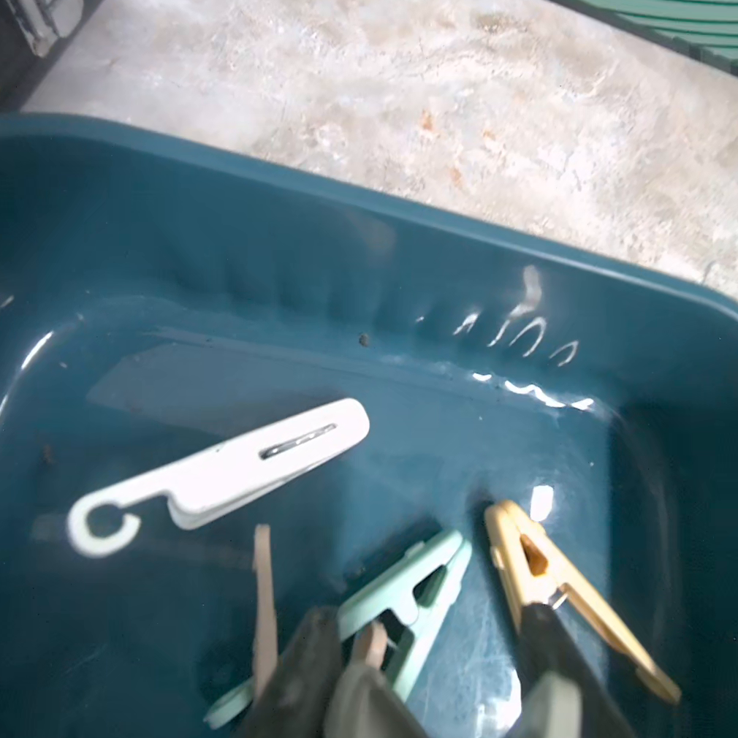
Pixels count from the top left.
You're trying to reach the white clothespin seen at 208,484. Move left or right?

Left!

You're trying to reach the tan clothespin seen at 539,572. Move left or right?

Right!

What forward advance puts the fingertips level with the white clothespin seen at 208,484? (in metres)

About 0.047 m.

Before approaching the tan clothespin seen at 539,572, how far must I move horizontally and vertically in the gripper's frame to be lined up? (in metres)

0.036 m to the right; 0.042 m down.

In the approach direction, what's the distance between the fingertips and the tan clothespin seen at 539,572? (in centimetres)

Approximately 4.5 cm.

